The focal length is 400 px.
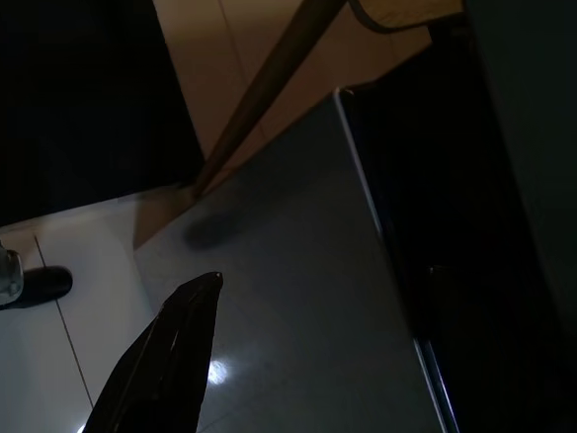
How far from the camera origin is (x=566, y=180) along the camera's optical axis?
0.067 meters

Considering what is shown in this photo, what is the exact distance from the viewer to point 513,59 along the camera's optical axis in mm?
68

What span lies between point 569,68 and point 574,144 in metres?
0.013

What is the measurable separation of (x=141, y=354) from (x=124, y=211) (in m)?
0.679

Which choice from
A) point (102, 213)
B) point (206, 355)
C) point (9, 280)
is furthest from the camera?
point (102, 213)

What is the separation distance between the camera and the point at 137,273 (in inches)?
27.31

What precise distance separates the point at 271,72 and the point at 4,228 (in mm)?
519

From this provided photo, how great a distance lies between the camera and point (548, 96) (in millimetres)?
67

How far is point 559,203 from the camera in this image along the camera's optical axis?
0.069m

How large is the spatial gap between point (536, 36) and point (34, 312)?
2.428 feet

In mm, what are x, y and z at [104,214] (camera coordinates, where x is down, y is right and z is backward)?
(-4, -317, -690)

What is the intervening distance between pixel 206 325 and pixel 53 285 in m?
0.639

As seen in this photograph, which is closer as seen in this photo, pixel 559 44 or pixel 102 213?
pixel 559 44

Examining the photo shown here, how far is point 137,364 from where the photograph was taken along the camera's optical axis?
2.91 inches

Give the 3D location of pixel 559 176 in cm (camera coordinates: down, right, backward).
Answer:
(-0.7, 4.7, -6.8)

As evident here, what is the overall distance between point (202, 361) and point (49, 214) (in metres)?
0.679

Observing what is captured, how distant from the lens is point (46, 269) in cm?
63.5

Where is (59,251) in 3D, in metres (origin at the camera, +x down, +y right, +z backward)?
(0.058, -0.375, -0.657)

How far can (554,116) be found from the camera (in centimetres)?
6.8

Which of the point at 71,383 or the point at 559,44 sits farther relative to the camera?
the point at 71,383

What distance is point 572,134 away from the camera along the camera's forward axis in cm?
6.6

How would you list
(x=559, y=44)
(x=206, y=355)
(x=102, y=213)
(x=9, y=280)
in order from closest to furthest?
1. (x=559, y=44)
2. (x=206, y=355)
3. (x=9, y=280)
4. (x=102, y=213)

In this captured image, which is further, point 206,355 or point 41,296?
point 41,296
